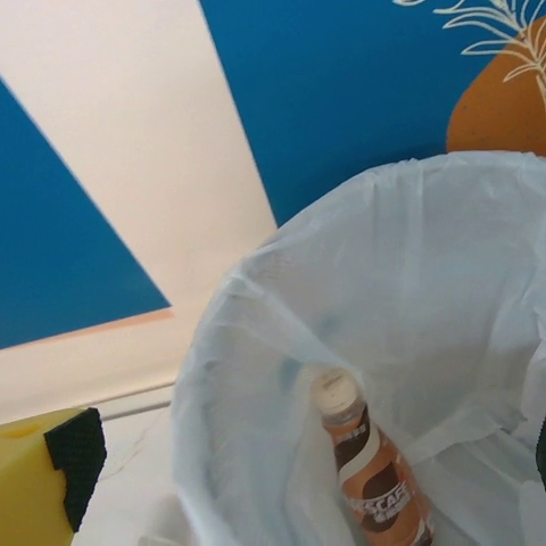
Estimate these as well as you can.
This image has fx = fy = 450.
Question: If this photo were printed across a two-page spread, which page would the bin at (x=430, y=262) be on, left or right?
Answer: right

Question: After giving the photo a quarter turn to the left, is the gripper above or below the brown-labelled bottle at (x=373, y=472)?
Answer: below

